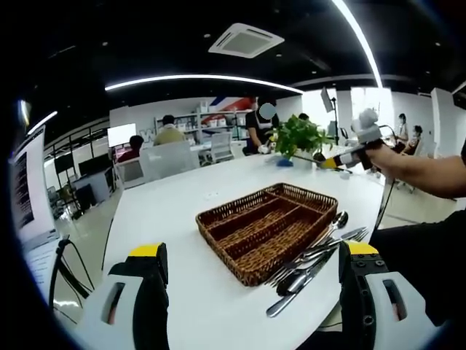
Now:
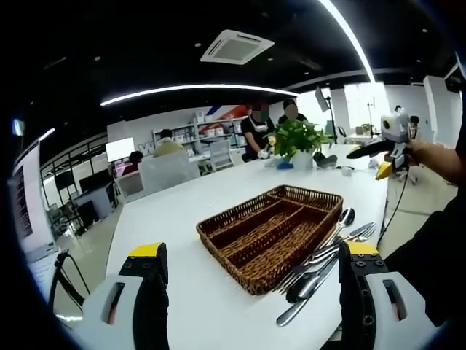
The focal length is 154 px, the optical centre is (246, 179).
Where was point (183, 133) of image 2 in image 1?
[185, 121]
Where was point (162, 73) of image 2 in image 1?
[168, 61]
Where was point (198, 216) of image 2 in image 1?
[197, 208]
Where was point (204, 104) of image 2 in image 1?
[208, 94]
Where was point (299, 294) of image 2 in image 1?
[289, 289]
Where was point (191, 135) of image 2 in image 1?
[193, 124]
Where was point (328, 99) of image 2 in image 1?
[333, 100]
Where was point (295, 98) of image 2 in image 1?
[300, 95]
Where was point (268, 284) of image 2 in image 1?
[261, 277]
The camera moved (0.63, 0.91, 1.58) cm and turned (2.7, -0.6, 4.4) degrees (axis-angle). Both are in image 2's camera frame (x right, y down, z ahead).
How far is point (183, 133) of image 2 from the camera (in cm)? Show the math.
Same point in image 1: (185, 121)
Lens distortion: too large to triangulate
Depth ≈ 395.3 cm
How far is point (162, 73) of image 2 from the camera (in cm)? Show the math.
Same point in image 1: (168, 61)
Lens distortion: too large to triangulate
Depth ≈ 217.3 cm
